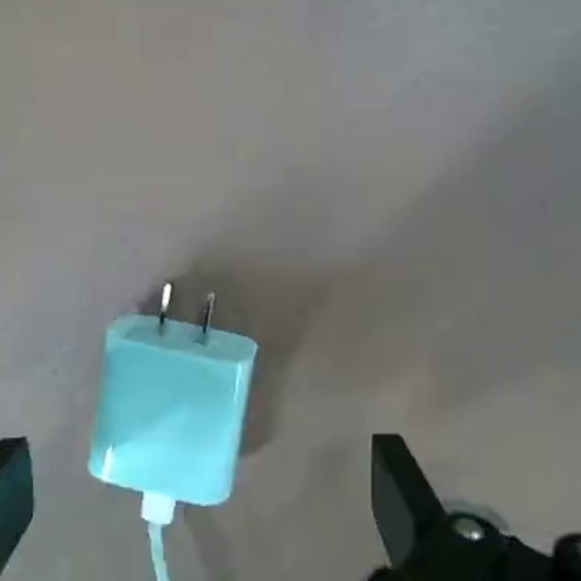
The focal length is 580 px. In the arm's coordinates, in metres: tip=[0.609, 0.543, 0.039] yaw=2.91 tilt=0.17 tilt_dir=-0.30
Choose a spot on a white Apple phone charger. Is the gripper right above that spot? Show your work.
White Apple phone charger: pixel (171, 409)
Spot straight below the gripper: (207, 437)
Gap right in the picture ≈ -0.010 m
Gap up in the picture ≈ 0.007 m
Picture right, in the arm's axes = (cos(yaw), sin(yaw)) = (cos(2.91), sin(2.91)) = (-0.973, 0.230)
Picture up, in the arm's axes = (-sin(yaw), cos(yaw)) = (-0.230, -0.973)
Move = gap right · picture right + gap up · picture up = -0.010 · (-0.973, 0.230) + 0.007 · (-0.230, -0.973) = (0.008, -0.009) m
Target = tip + move = (0.609, 0.543) + (0.008, -0.009) = (0.617, 0.534) m
Length of the move = √(0.008² + (-0.009)²) = 0.012 m
Lined up (within 0.02 m)? 0.012 < 0.02, so yes
